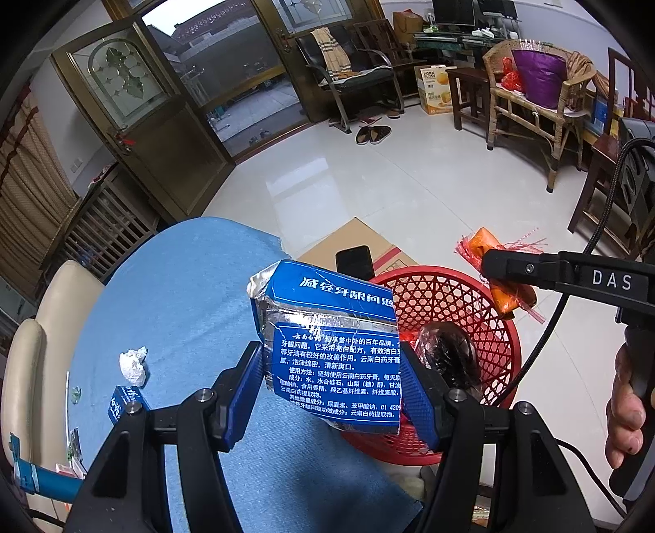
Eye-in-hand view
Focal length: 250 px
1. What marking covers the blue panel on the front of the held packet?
White Chinese characters
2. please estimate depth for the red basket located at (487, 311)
0.29 m.
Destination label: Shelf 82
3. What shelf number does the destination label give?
Shelf 82
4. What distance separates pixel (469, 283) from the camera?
0.30 m.
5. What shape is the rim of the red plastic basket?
Round
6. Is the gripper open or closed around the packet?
The gripper is closed on the packet, with its jaws held apart by the packet's width.
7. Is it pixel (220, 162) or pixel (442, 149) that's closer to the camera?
Pixel (442, 149).
